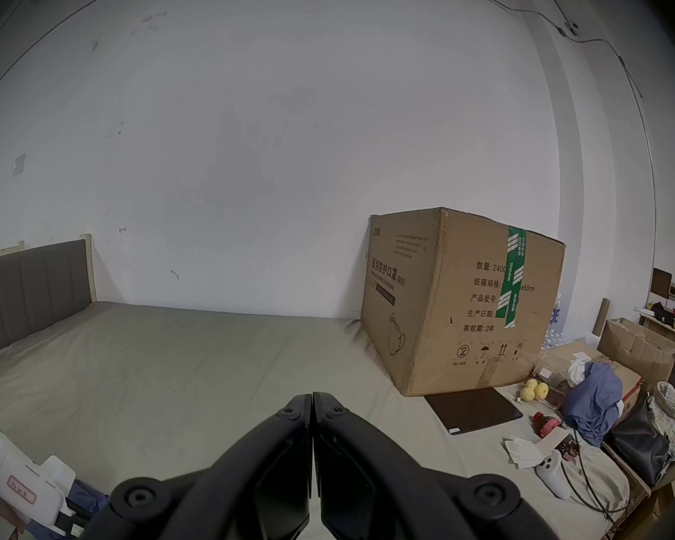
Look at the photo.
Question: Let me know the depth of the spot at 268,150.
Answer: 999 mm

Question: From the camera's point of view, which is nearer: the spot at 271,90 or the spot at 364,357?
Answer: the spot at 364,357

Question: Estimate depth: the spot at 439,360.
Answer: 595 mm

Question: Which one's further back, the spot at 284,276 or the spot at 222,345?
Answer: the spot at 284,276

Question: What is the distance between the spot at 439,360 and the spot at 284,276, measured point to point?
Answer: 760 mm

